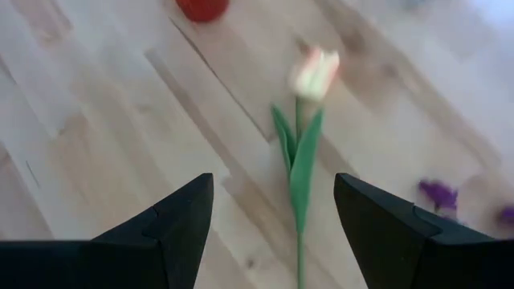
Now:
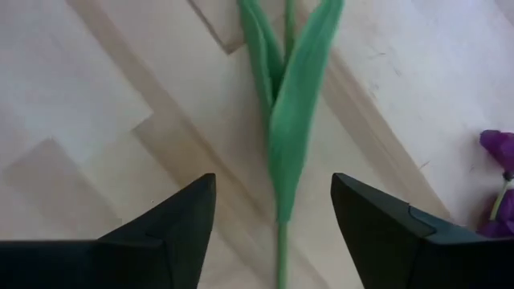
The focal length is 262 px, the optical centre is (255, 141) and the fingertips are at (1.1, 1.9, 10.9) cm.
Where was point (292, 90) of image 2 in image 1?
[300, 161]
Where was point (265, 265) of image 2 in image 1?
[292, 262]
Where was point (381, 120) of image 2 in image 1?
[356, 175]
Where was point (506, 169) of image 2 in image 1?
[436, 203]
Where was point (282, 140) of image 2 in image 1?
[296, 184]
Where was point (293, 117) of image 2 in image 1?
[301, 172]
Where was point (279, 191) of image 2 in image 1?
[297, 214]
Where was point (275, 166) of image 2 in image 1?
[293, 201]
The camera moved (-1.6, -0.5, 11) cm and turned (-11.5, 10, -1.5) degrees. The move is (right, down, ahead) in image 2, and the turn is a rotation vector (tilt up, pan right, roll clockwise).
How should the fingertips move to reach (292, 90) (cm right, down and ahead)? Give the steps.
Same point in image 1: (300, 161)
Lens distortion: small
With the camera's turn undone = (300, 161) rotated by (11.5, -10, 1.5) degrees = (254, 109)
Disparity in x = 254 - 292 = -38 px
Pixels from centre = 254 - 255 = -1 px
Depth = (focal length · move right - pixels from centre · move ahead) / disparity = (262 · (-1.6) - (-1) · 11) / (-38) = (-419.2 - (-11)) / (-38) = -408.2 / (-38) = 10.7 cm
Right of the camera = (x - centre x) · depth / focal length = (292 - 255) · 10.7 / 262 = 1.5 cm
Down from the camera = (y - centre y) · depth / focal length = (90 - 141) · 10.7 / 262 = -2.1 cm
Offset = (right, down, depth) - fingertips = (1.5, -2.1, 10.7) - (1.1, 1.9, 10.9) = (0.4, -4.0, -0.2) cm
Between the fingers? no
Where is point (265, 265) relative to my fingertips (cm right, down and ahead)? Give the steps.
Same point in image 1: (292, 262)
Lens distortion: small
With the camera's turn undone = (292, 262) rotated by (11.5, -10, 1.5) degrees = (243, 202)
Disparity in y = 202 - 265 = -63 px
Pixels from centre = 202 - 141 = 61 px
Depth = (focal length · move down - pixels from centre · move ahead) / disparity = (262 · (-0.5) - 61 · 11) / (-63) = (-131 - 671) / (-63) = -802 / (-63) = 12.7 cm
Right of the camera = (x - centre x) · depth / focal length = (265 - 255) · 12.7 / 262 = 0.5 cm
Down from the camera = (y - centre y) · depth / focal length = (265 - 141) · 12.7 / 262 = 6.0 cm
Offset = (right, down, depth) - fingertips = (0.5, 6.0, 12.7) - (1.1, 1.9, 10.9) = (-0.6, 4.1, 1.8) cm
Between the fingers? no
